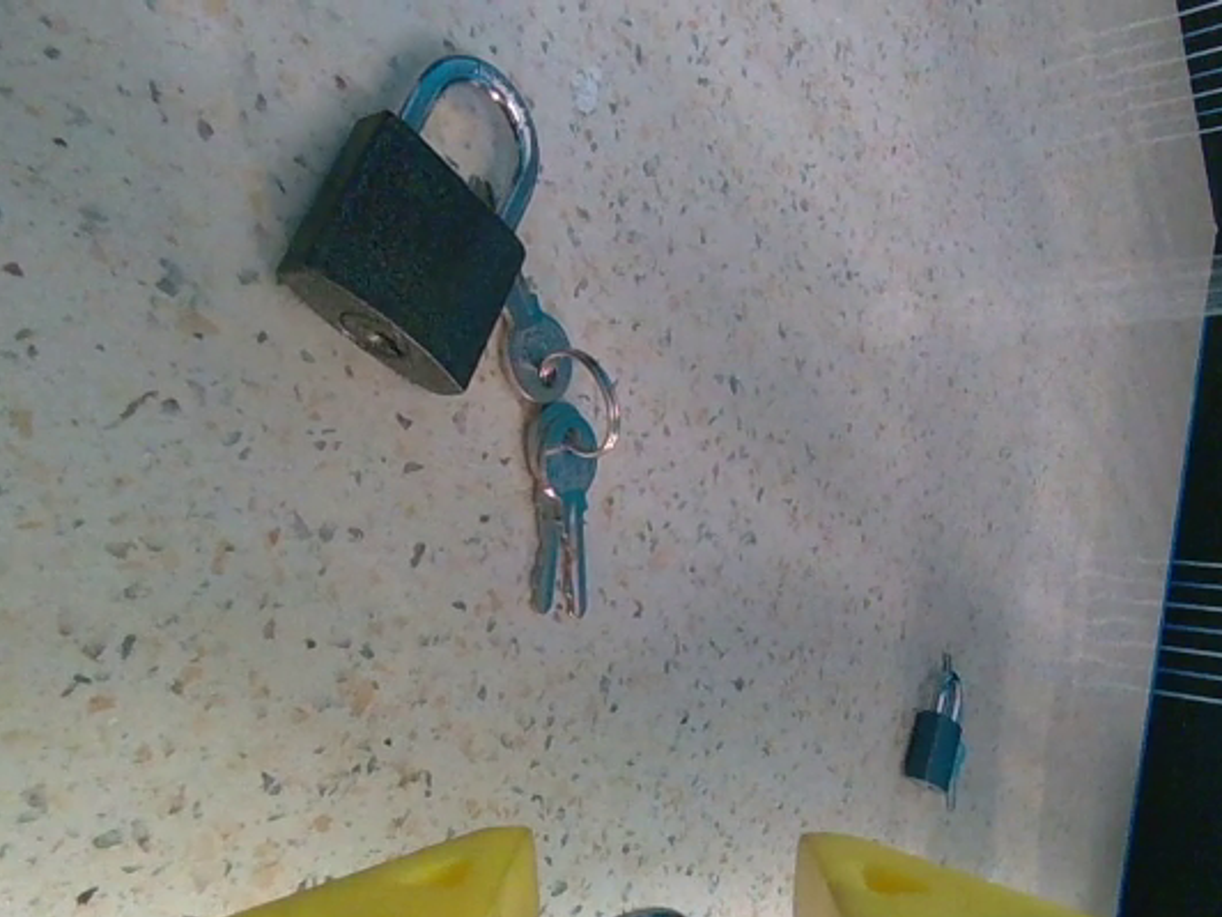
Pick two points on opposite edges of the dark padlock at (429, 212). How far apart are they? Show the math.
True size ≈ 3.1 cm
Endpoints: (335, 165), (522, 258)
Size in the image = √((522 − 335)² + (258 − 165)²) = 209 px
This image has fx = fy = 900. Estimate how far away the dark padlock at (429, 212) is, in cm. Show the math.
Depth = focal length × true size ÷ size in the image = 900 × 3.1 ÷ 209 = 13.3 cm
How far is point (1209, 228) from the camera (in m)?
0.715
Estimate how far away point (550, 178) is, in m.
0.165
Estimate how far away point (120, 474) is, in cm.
11.2
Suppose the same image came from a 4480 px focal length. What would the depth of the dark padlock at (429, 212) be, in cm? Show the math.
Depth = focal length × true size ÷ size in the image = 4480 × 3.1 ÷ 209 = 66.4 cm
